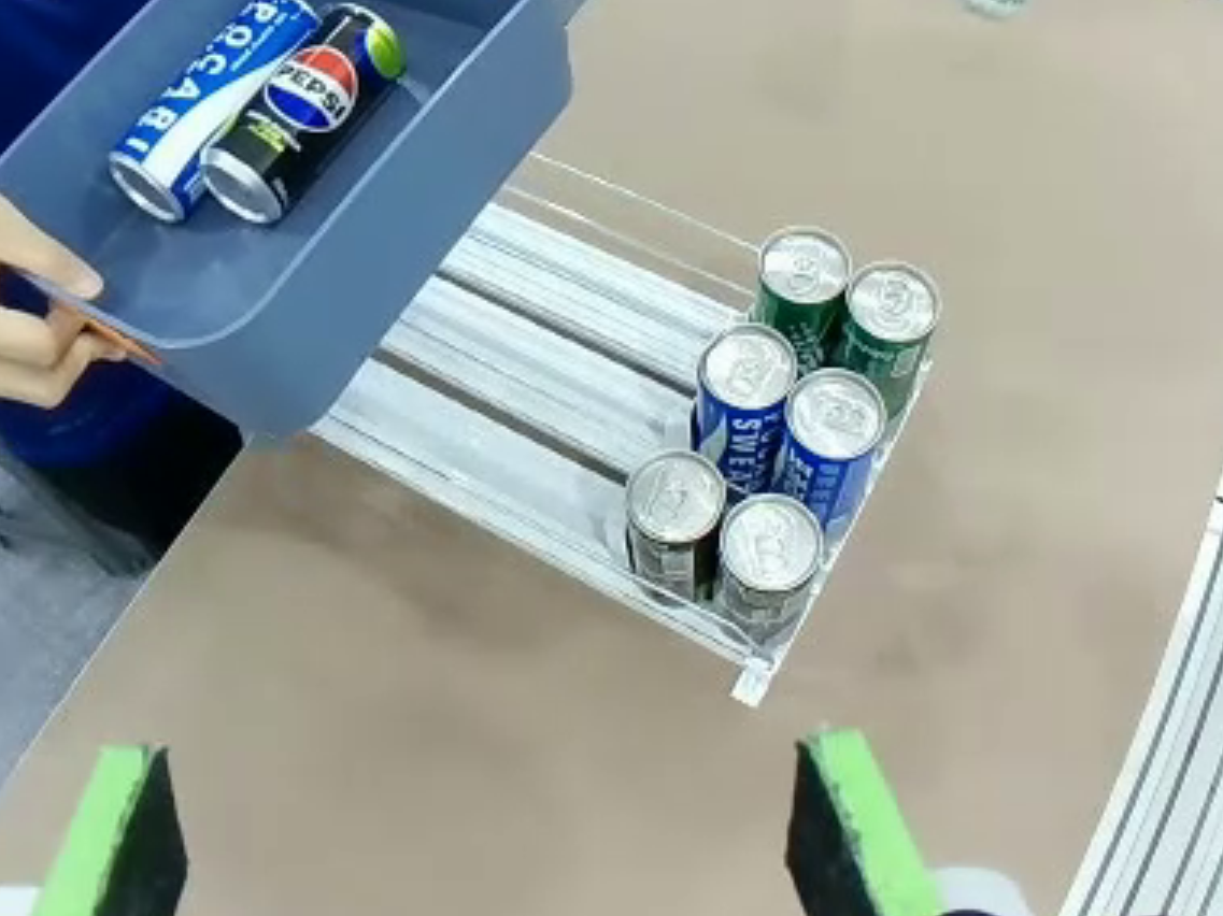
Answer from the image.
Prompt: If the photo were cut vertically halfway between the blue-and-white can seen at (830, 414) and the black can seen at (324, 91), would the blue-and-white can seen at (830, 414) be on the left or right piece?
Response: right

Prompt: Is the claim 'the blue can seen at (156, 172) is not on the right side of the photo' correct?
Response: yes

Prompt: If the blue-and-white can seen at (830, 414) and the blue can seen at (156, 172) traded places in a tray, with the blue can seen at (156, 172) moving to where the blue-and-white can seen at (830, 414) is, which way in the image would the blue can seen at (156, 172) move, left or right?
Response: right

